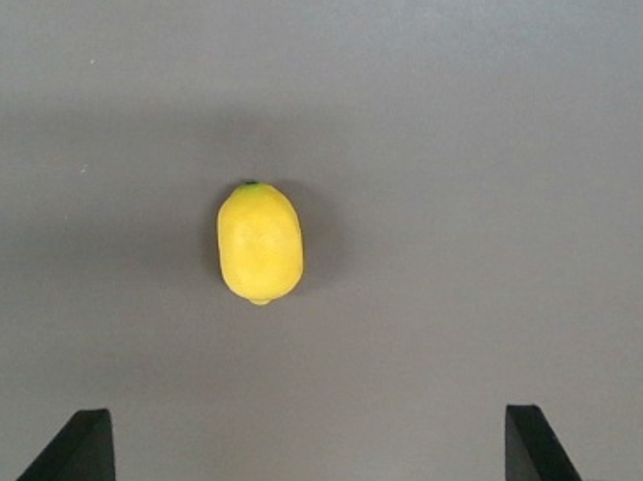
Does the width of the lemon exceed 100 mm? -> no
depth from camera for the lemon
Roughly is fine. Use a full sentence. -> From where the picture was taken, the lemon is about 466 mm away.
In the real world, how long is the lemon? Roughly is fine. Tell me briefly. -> Physically, the lemon is about 89 mm in length.
